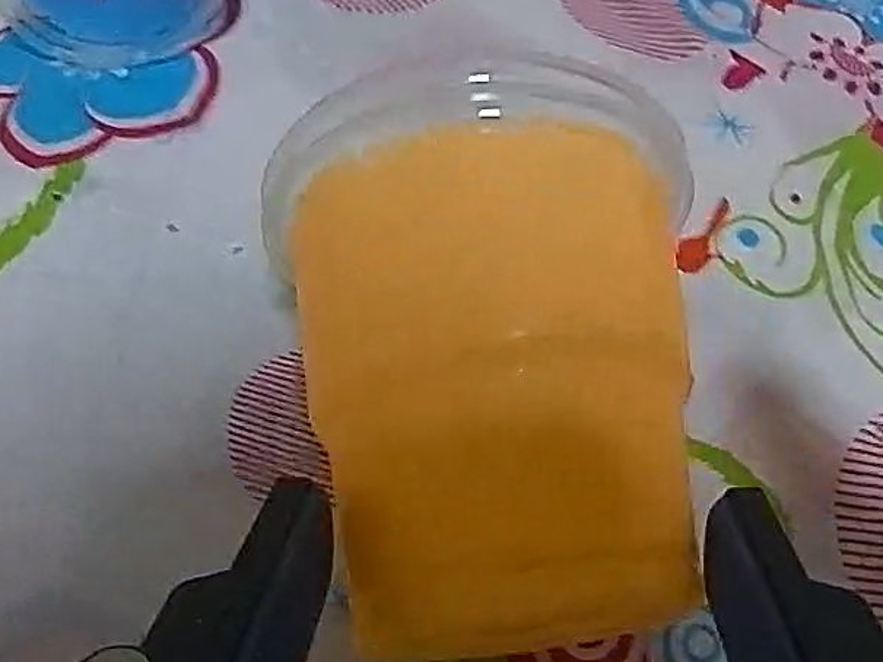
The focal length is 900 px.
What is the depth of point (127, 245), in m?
0.194
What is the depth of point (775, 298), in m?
0.209
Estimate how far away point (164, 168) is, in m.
0.211
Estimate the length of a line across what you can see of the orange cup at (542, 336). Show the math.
Actual size ≈ 5.8 cm
Opposite edges: (305, 384), (683, 309)
Apparent size = √((683 − 305)² + (384 − 309)²) = 385 px
